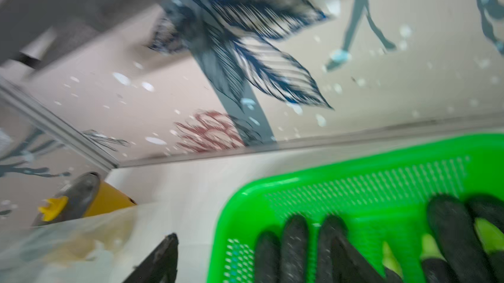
Is the green basket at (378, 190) left or right of the robot hand? Answer: right
From the tips of the fingers, how far forward along the approach axis is the green basket? In inches, please. Just the number. Answer: 5.5
